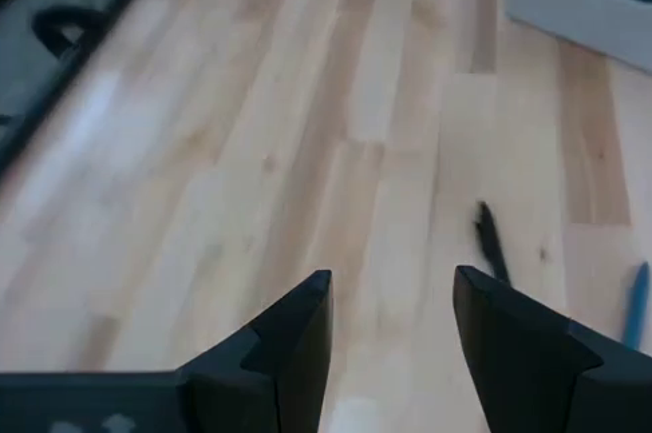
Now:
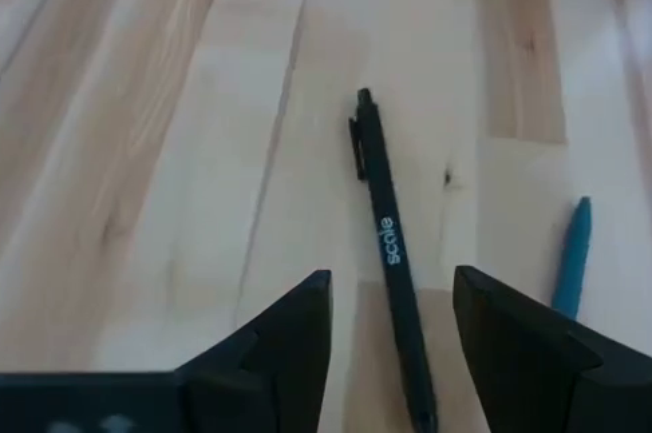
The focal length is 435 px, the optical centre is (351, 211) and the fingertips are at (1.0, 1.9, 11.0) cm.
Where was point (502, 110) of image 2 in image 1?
[580, 204]
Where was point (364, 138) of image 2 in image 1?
[484, 234]
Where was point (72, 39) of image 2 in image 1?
[312, 187]
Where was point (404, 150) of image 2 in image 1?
[512, 238]
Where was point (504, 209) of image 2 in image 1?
[584, 273]
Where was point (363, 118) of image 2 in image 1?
[483, 220]
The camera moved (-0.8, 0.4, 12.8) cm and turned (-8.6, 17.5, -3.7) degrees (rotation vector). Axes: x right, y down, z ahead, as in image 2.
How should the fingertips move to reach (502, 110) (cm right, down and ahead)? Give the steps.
In image 1: (580, 204)
Lens distortion: small
Corrected for the turn = (580, 204) rotated by (8.6, -17.5, 3.7) degrees = (433, 151)
Parallax in x = 433 - 502 = -69 px
Pixels from centre = 433 - 351 = 82 px
Depth = (focal length * move right - pixels from centre * move ahead) / parallax = (435 * (-0.8) - 82 * 12.8) / (-69) = (-348 - 1049.6) / (-69) = -1397.6 / (-69) = 20.3 cm
Right of the camera = (x - centre x) * depth / focal length = (502 - 351) * 20.3 / 435 = 7.0 cm
Down from the camera = (y - centre y) * depth / focal length = (110 - 211) * 20.3 / 435 = -4.7 cm
From the fingertips = (right, down, depth) - fingertips = (7.0, -4.7, 20.3) - (1.0, 1.9, 11.0) = (6.0, -6.6, 9.3) cm
Would the fingertips close on that exact spot? no
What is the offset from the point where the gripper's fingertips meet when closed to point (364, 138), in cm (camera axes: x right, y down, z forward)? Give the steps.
In image 1: (484, 234)
Lens distortion: small
Corrected for the turn = (484, 234) rotated by (8.6, -17.5, 3.7) degrees = (348, 173)
Parallax in y = 173 - 138 = 35 px
Pixels from centre = 173 - 211 = -38 px
Depth = (focal length * move down - pixels from centre * move ahead) / parallax = (435 * 0.4 - (-38) * 12.8) / 35 = (174 - (-486.4)) / 35 = 660.4 / 35 = 18.9 cm
Right of the camera = (x - centre x) * depth / focal length = (364 - 351) * 18.9 / 435 = 0.6 cm
Down from the camera = (y - centre y) * depth / focal length = (138 - 211) * 18.9 / 435 = -3.2 cm
From the fingertips = (right, down, depth) - fingertips = (0.6, -3.2, 18.9) - (1.0, 1.9, 11.0) = (-0.4, -5.1, 7.9) cm
Would the fingertips close on that exact spot? no
